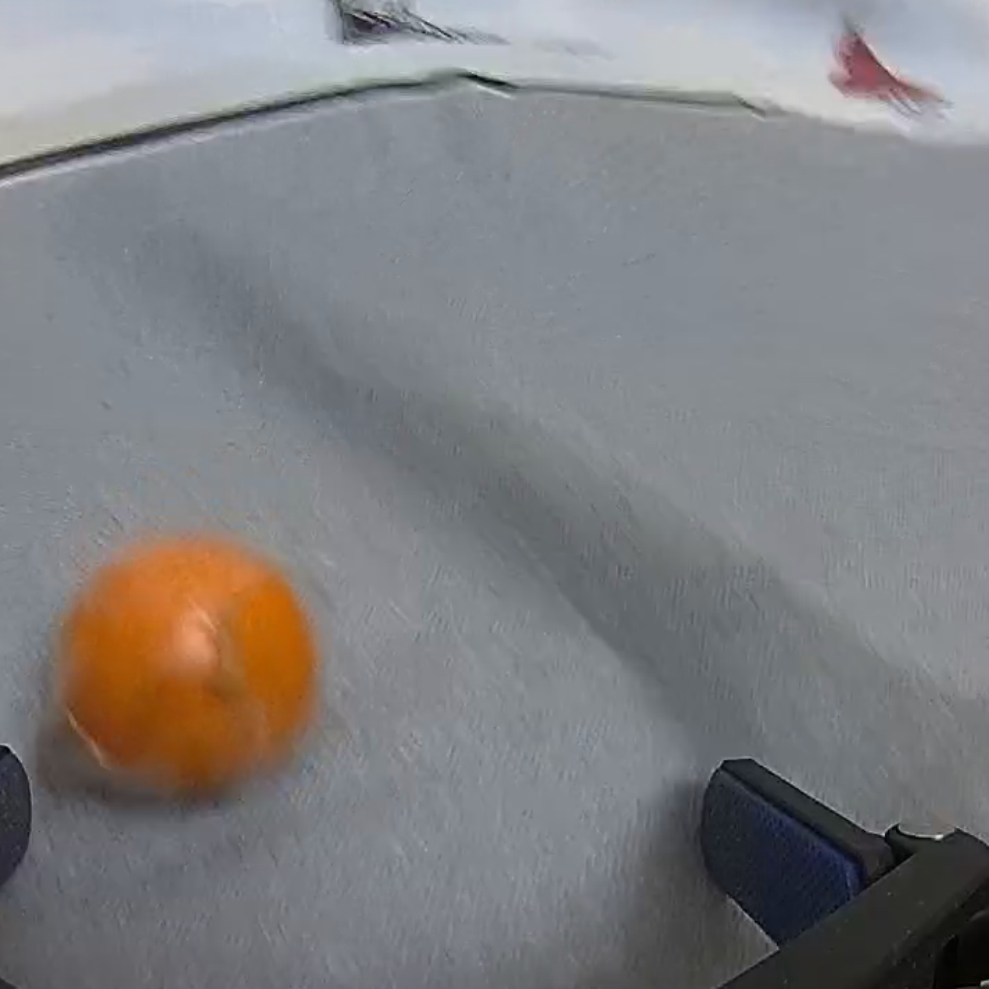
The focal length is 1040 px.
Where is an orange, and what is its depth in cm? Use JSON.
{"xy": [187, 644], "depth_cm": 12.7}
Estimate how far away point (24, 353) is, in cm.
20.5
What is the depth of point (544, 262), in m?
0.235
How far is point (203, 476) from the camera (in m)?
0.180
